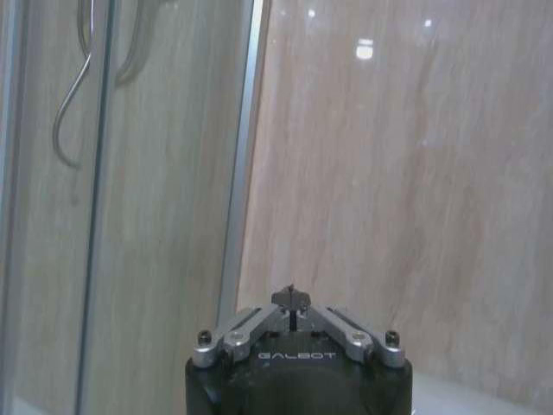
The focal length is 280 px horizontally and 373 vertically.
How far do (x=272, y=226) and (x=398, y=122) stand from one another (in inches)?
12.91

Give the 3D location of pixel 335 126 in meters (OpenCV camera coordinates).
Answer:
(0.124, -0.145, 0.627)

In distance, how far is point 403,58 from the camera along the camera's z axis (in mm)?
585

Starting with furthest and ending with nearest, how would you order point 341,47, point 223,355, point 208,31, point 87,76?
point 87,76
point 341,47
point 208,31
point 223,355

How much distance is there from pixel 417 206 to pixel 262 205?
0.35m

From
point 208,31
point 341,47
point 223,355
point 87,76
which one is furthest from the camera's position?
point 87,76

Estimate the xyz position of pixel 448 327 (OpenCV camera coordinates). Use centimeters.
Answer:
(35.1, 17.9, 57.9)

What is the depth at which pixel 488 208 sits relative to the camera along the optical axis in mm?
553

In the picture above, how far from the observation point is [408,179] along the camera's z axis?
0.59 metres

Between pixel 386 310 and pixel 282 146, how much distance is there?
1.187 ft

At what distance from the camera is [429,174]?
57.9 cm

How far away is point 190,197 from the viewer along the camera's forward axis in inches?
22.44

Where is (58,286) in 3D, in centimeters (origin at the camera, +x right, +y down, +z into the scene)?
(-62.5, 15.6, 78.1)

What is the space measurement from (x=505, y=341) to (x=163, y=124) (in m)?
0.75

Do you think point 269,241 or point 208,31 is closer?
point 208,31

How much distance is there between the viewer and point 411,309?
597 mm

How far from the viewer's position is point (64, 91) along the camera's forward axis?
751 mm

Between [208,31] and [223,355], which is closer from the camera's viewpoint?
[223,355]

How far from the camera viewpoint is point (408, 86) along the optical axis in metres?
0.58

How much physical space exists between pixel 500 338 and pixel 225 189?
62.2 cm

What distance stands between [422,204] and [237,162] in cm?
41.3

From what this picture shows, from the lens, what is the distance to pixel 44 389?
0.78 m

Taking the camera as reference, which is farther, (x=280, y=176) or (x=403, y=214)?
(x=280, y=176)
